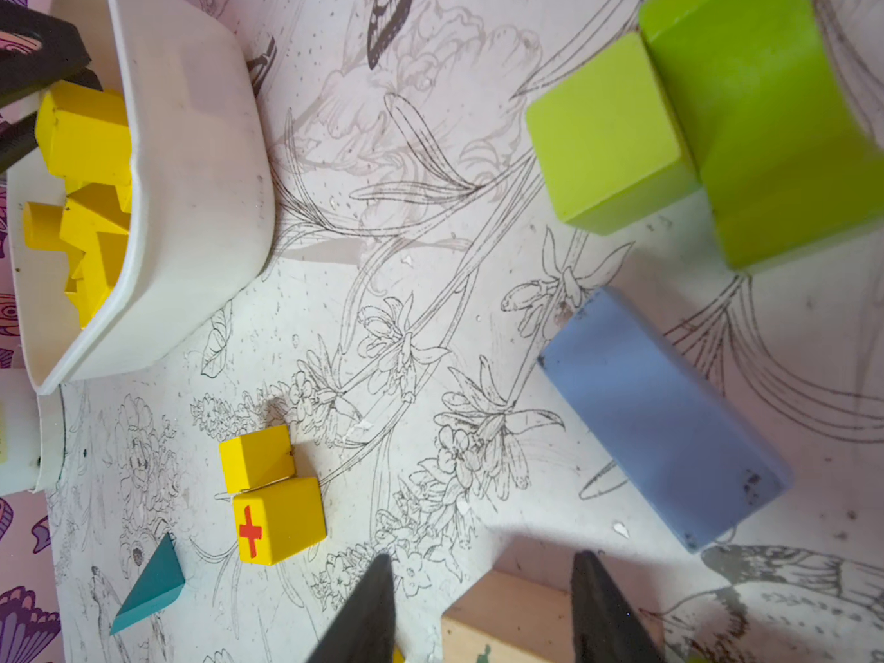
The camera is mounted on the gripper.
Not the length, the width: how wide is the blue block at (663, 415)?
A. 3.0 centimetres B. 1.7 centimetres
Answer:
A
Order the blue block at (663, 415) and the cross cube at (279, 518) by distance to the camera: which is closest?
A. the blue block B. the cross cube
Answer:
A
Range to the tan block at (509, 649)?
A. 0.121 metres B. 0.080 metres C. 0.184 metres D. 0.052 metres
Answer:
A
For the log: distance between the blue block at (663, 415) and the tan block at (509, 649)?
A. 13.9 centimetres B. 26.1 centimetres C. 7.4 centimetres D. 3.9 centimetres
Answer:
C
